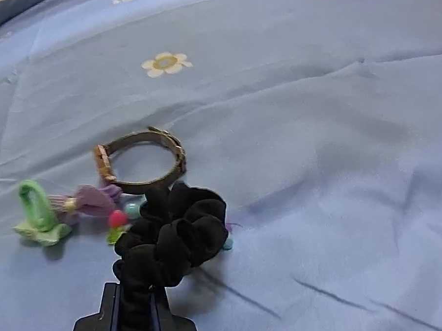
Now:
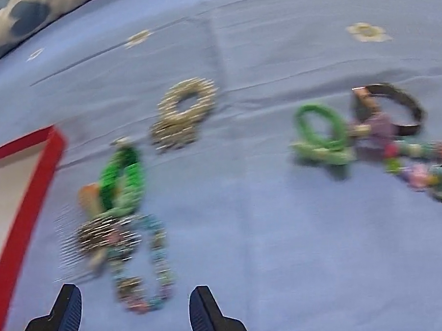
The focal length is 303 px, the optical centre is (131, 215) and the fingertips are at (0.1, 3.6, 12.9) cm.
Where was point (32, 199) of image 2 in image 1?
out of view
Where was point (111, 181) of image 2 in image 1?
out of view
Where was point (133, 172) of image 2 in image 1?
out of view
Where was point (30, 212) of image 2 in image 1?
out of view
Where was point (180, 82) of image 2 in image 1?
out of view
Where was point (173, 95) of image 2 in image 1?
out of view
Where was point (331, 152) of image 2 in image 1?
[40, 232]
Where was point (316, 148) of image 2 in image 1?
[28, 229]
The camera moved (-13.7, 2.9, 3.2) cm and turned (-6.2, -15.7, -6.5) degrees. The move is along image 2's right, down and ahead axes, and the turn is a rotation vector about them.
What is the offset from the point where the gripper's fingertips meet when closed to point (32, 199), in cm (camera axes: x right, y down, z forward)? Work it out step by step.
In image 1: out of view, so can't triangulate
Depth by eye ~ 28.7 cm
Right of the camera ~ -9.7 cm
Down from the camera ~ -1.6 cm
Offset = (right, down, depth) - fingertips = (-9.7, -1.6, 28.7) - (0.1, 3.6, 12.9) = (-9.8, -5.2, 15.8) cm
Between the fingers? no
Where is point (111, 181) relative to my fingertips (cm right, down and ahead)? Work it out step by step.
In image 1: out of view, so can't triangulate
Depth by eye ~ 25.0 cm
Right of the camera = (x - centre x) * depth / focal length = (111 - 131) * 25.0 / 303 = -1.7 cm
Down from the camera = (y - centre y) * depth / focal length = (181 - 215) * 25.0 / 303 = -2.8 cm
Offset = (right, down, depth) - fingertips = (-1.7, -2.8, 25.0) - (0.1, 3.6, 12.9) = (-1.8, -6.4, 12.1) cm
Between the fingers? no
